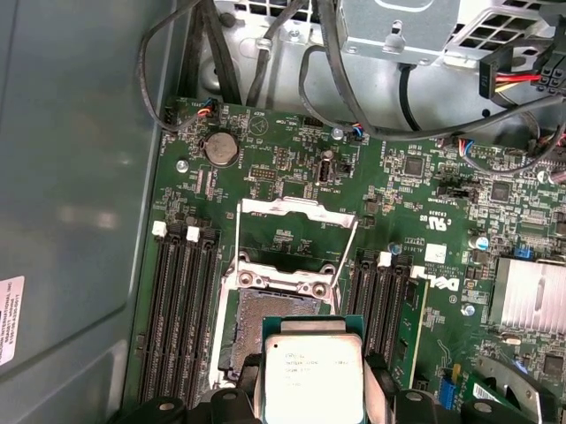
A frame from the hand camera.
the spot at pixel (465, 55) depth estimate: 23.3cm
front-most of the spot at pixel (237, 137), the spot at pixel (332, 377): The spot at pixel (332, 377)
distance camera to the spot at pixel (309, 151): 22.2cm
the spot at pixel (316, 210) ↔ the spot at pixel (465, 55) distance: 14.7cm
